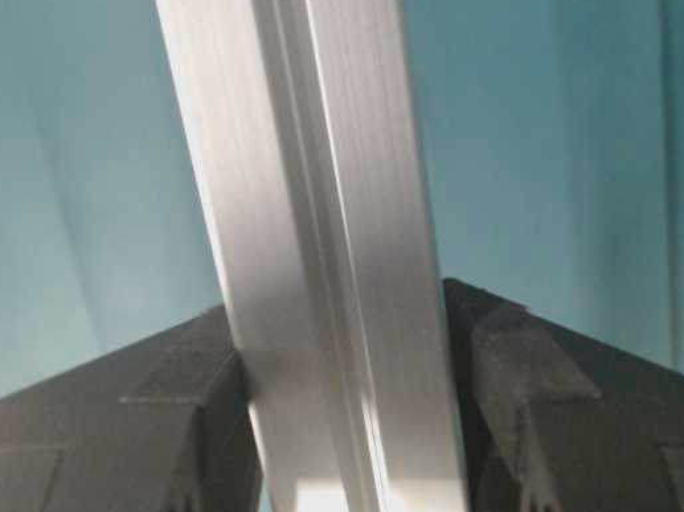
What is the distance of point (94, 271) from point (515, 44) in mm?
262

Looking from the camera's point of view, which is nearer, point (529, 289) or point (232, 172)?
point (232, 172)

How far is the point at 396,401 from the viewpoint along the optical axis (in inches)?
4.94

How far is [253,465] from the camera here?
0.128 m

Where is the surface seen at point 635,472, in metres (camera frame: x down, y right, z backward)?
(0.020, 0.027, -0.077)

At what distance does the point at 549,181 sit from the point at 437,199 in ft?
0.204

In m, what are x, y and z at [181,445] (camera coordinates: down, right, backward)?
(0.020, -0.017, -0.092)

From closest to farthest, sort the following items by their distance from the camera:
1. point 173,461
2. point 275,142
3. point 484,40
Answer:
point 173,461 → point 275,142 → point 484,40

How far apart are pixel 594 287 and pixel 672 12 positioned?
6.06 inches

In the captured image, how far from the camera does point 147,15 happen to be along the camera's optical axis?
1.442 ft

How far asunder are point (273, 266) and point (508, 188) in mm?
372

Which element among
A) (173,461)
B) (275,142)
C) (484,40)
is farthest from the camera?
(484,40)

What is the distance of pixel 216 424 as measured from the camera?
10.6 centimetres

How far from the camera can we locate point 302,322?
120mm

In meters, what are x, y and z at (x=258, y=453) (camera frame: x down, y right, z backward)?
(0.028, -0.012, -0.123)

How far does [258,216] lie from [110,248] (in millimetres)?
384

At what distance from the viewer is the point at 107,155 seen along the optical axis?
18.27 inches

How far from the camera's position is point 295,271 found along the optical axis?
11.8 centimetres

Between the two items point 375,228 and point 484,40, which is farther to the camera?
point 484,40

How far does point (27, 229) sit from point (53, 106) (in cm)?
7.2

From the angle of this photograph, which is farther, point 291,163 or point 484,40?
point 484,40

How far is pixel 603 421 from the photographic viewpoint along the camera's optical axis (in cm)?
8.5

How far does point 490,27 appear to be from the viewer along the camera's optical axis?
44.4cm
